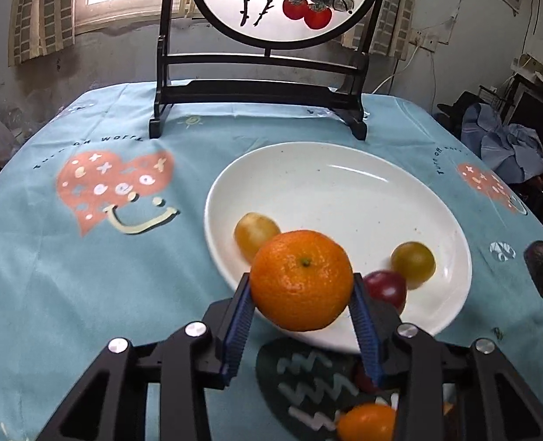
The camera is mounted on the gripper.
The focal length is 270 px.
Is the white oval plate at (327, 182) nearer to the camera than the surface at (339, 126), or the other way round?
white oval plate at (327, 182)

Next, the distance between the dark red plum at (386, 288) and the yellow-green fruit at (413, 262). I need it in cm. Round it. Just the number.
5

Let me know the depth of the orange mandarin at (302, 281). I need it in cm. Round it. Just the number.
10

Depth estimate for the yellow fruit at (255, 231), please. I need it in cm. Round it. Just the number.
20

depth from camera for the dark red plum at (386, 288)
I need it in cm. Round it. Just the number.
17

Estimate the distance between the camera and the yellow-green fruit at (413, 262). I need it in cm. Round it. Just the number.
20

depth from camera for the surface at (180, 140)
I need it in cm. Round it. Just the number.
34

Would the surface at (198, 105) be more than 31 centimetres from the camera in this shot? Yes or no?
Yes

